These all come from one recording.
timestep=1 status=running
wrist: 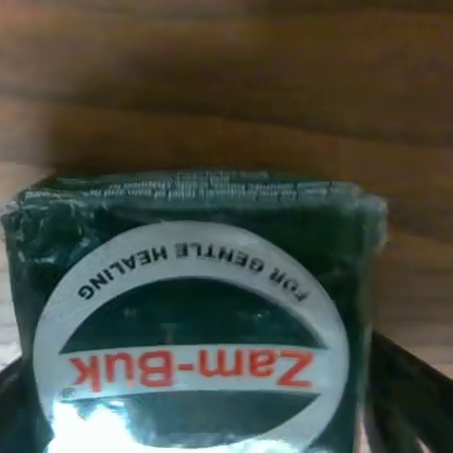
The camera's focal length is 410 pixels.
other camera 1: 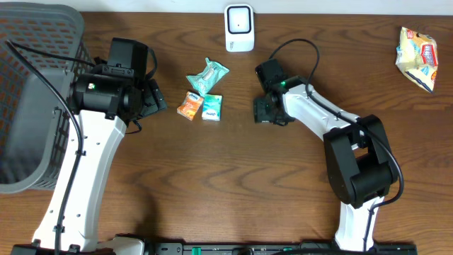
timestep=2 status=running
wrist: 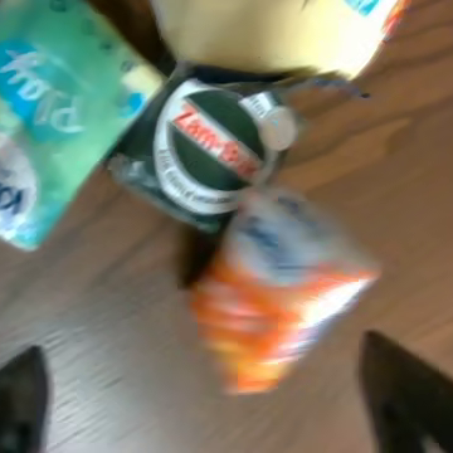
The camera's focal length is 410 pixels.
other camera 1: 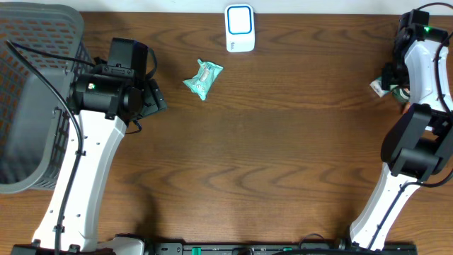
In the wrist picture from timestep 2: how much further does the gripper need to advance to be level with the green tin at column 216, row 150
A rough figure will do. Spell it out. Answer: eighty-three millimetres
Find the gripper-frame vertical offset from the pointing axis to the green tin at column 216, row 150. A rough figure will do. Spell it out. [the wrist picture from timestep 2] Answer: up by thirty-two millimetres
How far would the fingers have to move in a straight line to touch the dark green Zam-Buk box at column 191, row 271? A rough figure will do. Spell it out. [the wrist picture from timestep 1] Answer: thirty-eight millimetres
